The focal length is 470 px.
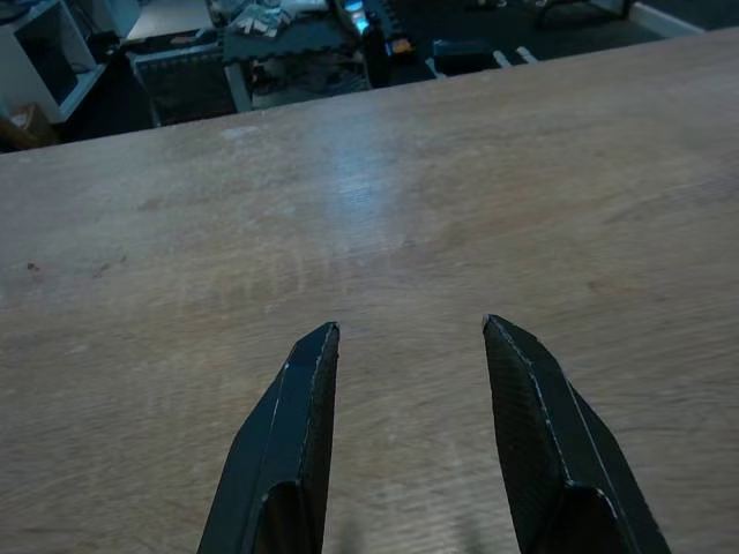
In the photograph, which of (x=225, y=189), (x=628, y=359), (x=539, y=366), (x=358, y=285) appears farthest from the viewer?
(x=225, y=189)

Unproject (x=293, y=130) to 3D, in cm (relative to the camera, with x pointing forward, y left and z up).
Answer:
(34.7, 6.1, 10.8)

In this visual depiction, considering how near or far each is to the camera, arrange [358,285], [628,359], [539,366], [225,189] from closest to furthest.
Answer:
[539,366] < [628,359] < [358,285] < [225,189]

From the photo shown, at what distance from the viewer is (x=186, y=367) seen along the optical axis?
0.659 feet

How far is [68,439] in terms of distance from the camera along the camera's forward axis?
7.07 inches

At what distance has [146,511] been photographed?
159mm

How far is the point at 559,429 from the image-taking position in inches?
2.84

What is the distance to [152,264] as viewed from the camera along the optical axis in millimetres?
251

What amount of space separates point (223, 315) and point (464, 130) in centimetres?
20.1

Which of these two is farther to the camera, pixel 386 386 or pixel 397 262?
pixel 397 262

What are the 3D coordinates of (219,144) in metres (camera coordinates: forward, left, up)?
(0.343, 0.115, 0.096)

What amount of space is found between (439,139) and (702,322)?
0.619 feet

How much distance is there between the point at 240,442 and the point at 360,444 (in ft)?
0.335

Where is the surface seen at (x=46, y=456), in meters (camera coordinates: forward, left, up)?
(0.175, 0.123, -0.067)

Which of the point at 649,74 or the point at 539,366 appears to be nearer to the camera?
the point at 539,366

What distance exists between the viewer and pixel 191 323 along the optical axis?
0.715 ft

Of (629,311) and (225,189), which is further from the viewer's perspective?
(225,189)

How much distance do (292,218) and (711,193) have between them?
0.224 meters

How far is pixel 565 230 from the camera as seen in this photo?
0.237 m

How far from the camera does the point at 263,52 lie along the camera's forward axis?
48.57 inches

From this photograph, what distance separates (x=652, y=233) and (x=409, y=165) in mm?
140

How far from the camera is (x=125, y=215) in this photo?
0.951 ft

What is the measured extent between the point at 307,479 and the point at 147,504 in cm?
12.4
